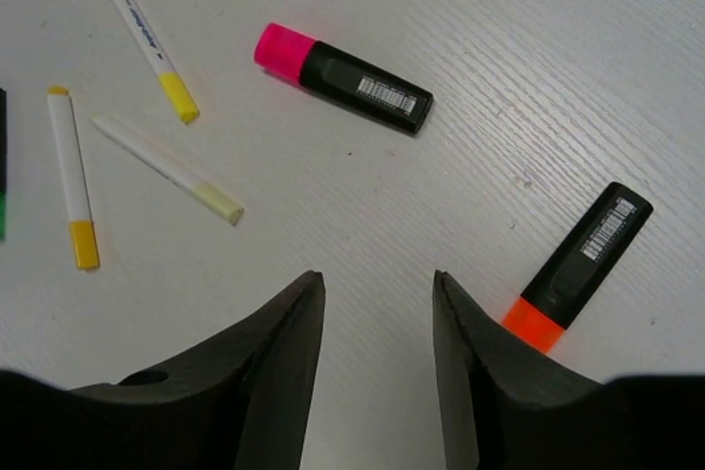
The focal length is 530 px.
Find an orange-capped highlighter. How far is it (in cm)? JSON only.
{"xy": [580, 266], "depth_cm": 25.2}
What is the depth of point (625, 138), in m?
0.26
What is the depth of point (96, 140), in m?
0.34
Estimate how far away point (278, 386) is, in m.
0.10
